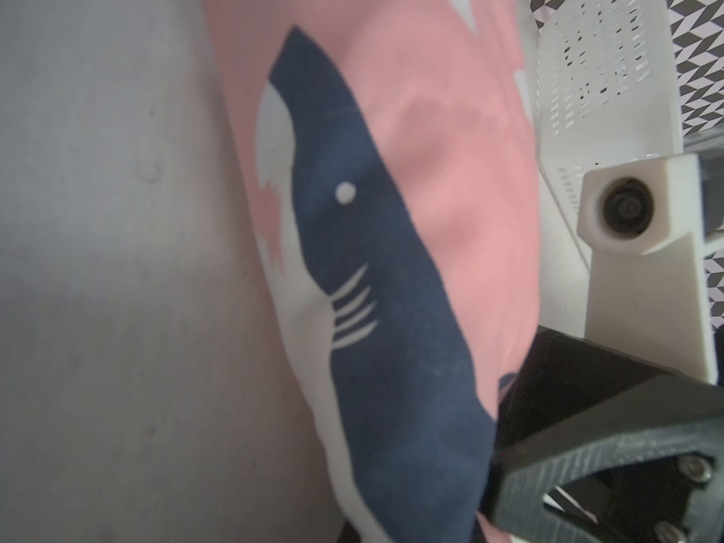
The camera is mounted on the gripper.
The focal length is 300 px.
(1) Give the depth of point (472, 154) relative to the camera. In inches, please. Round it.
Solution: 2 inches
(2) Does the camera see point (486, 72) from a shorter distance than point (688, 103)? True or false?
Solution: true
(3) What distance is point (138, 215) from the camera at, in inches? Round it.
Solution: 2 inches
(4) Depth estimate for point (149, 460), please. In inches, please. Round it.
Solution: 2 inches
